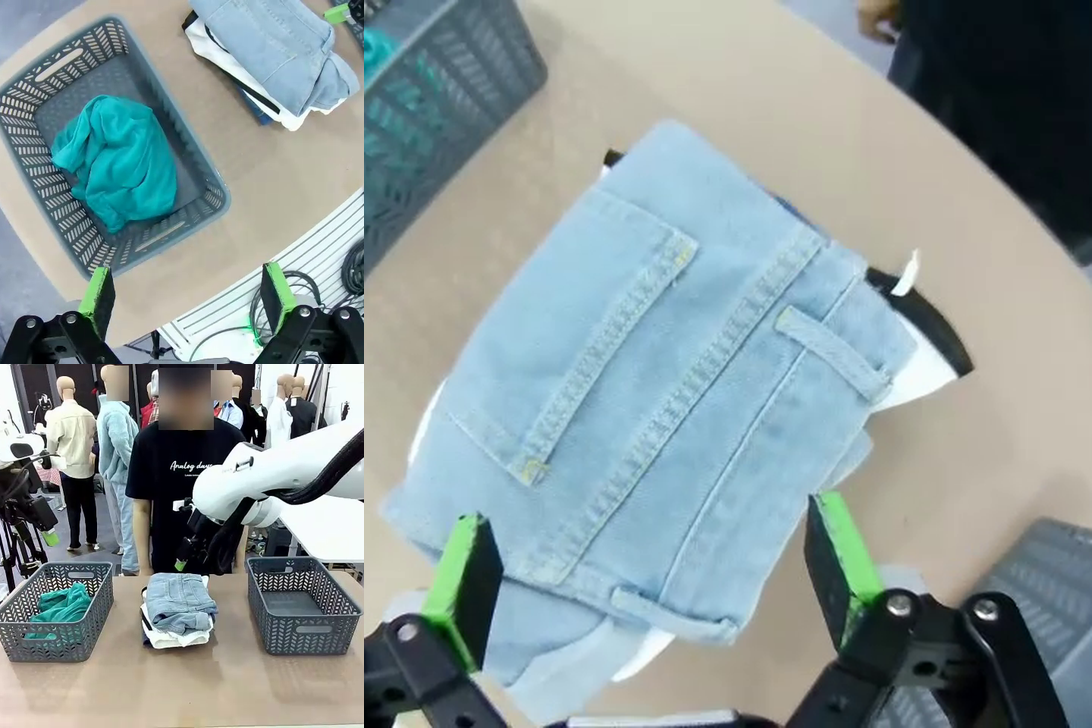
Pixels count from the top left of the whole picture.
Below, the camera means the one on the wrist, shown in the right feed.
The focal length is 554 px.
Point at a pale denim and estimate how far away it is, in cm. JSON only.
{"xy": [677, 395], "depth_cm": 24.3}
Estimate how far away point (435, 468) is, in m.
0.23
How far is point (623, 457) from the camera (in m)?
0.24
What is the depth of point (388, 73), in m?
0.22
